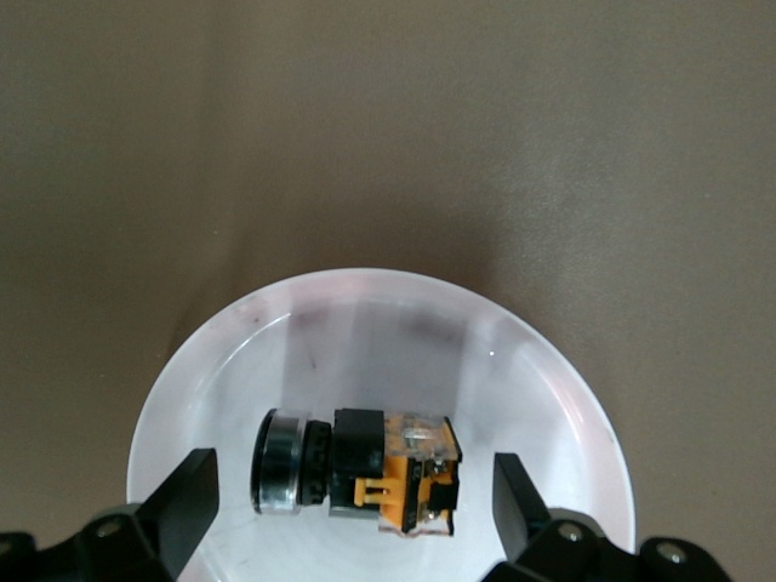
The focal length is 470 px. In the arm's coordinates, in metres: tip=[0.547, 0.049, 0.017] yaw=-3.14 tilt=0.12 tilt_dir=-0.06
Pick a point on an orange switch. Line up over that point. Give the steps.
Orange switch: pixel (359, 473)
Where the gripper would land: (360, 463)
Error right in the picture ~ 0.003 m
Error up in the picture ~ 0.005 m (measured in the arm's xy plane; from this camera angle, the point appears below the landing spot)
Picture right, in the arm's axes = (cos(yaw), sin(yaw)) = (cos(-3.14), sin(-3.14)) = (-1.000, -0.002)
Picture up, in the arm's axes = (-sin(yaw), cos(yaw)) = (0.002, -1.000)
Move = error right * picture right + error up * picture up = 0.003 * (-1.000, -0.002) + 0.005 * (0.002, -1.000) = (-0.003, -0.005) m
New position = tip + move = (0.547, 0.049) + (-0.003, -0.005) = (0.544, 0.044) m
Distance to move = sqrt((-0.003)**2 + (-0.005)**2) = 0.006 m
Lined up before the move (within 0.02 m)? 0.006 < 0.02, so yes
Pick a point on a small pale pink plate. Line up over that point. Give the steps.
Small pale pink plate: pixel (218, 364)
Where the gripper would land: (360, 463)
Error right in the picture ~ -0.057 m
Error up in the picture ~ 0.031 m
Picture right, in the arm's axes = (cos(yaw), sin(yaw)) = (cos(-3.14), sin(-3.14)) = (-1.000, -0.002)
Picture up, in the arm's axes = (-sin(yaw), cos(yaw)) = (0.002, -1.000)
Move = error right * picture right + error up * picture up = -0.057 * (-1.000, -0.002) + 0.031 * (0.002, -1.000) = (0.057, -0.031) m
New position = tip + move = (0.547, 0.049) + (0.057, -0.031) = (0.604, 0.018) m
Distance to move = sqrt(0.057**2 + (-0.031)**2) = 0.065 m
Lined up before the move (within 0.02 m)? 0.065 >= 0.02, so no
